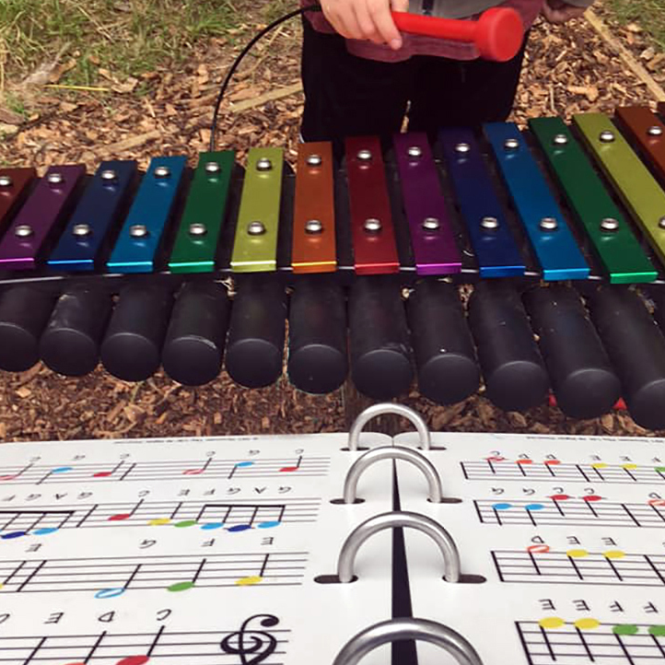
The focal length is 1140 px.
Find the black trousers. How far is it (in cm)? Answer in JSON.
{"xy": [398, 91], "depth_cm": 135.0}
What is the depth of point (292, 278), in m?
1.041
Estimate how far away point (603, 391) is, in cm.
94.5
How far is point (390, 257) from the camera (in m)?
1.025
